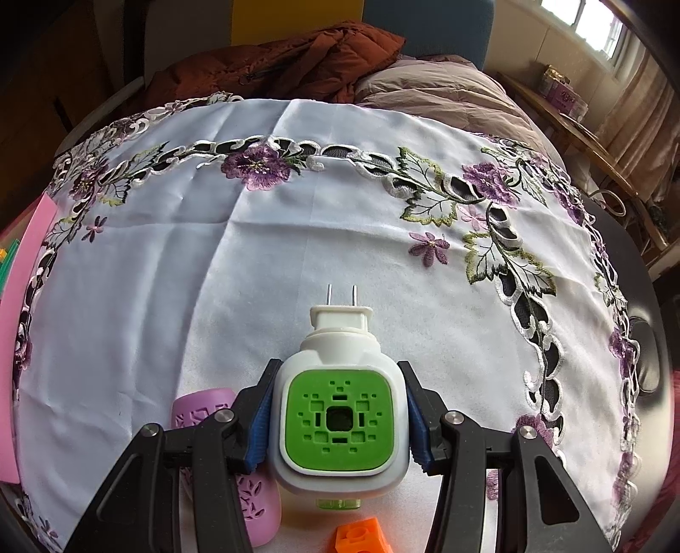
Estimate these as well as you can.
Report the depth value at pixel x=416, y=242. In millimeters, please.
Pixel x=416, y=242 sits about 160 millimetres away.
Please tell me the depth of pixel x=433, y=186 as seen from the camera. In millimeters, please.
Pixel x=433, y=186 sits about 188 millimetres away.
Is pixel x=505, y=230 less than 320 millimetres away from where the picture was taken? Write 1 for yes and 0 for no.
1
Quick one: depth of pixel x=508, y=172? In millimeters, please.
Pixel x=508, y=172 sits about 213 millimetres away.
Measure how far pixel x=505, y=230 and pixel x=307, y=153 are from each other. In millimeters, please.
Best guess: 175 millimetres.
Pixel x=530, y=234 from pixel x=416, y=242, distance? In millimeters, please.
121 millimetres
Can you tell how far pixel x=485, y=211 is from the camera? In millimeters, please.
Approximately 183 millimetres.
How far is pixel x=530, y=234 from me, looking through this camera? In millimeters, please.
Close to 178 millimetres.
